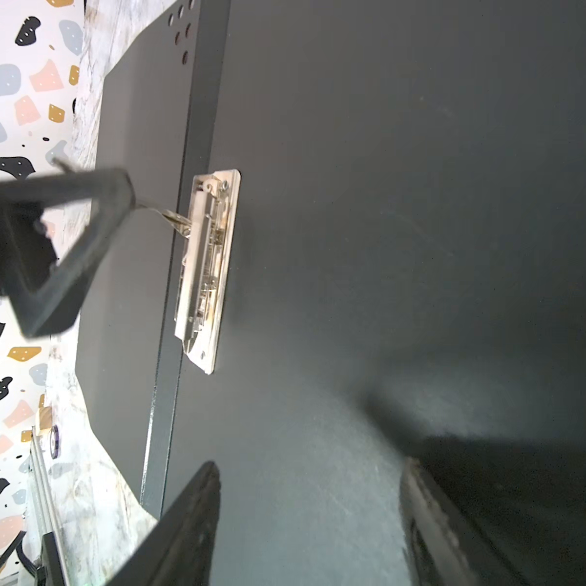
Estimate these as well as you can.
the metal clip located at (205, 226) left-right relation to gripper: left
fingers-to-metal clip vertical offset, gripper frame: up by 38 millimeters
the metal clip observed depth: 171 millimeters
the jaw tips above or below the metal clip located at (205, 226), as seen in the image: below
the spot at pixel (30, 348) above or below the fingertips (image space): above
